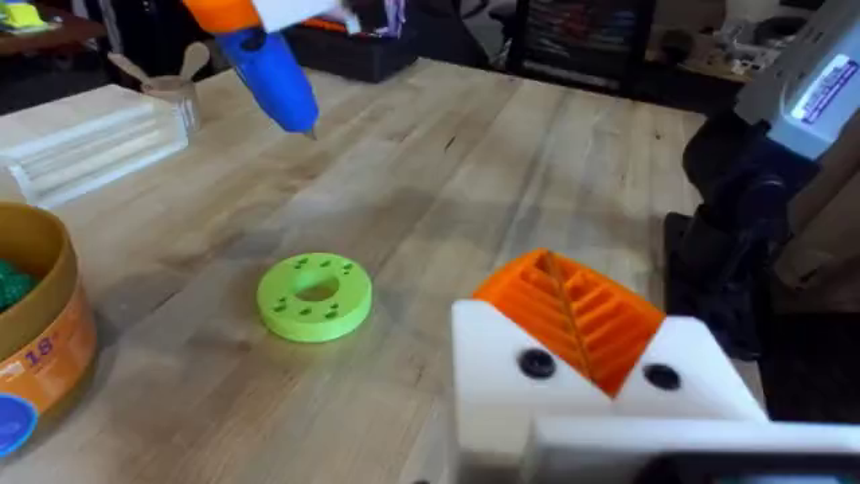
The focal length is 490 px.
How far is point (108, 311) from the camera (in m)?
0.380
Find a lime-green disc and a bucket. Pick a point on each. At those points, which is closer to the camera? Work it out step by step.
Lime-green disc: at (315, 291), depth ~ 40.5 cm
Bucket: at (46, 324), depth ~ 26.3 cm
Depths: 26.3 < 40.5
Closer to the camera: bucket
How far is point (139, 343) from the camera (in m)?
0.357
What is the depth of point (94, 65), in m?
3.074
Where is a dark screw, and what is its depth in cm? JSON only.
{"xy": [535, 360], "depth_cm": 11.7}
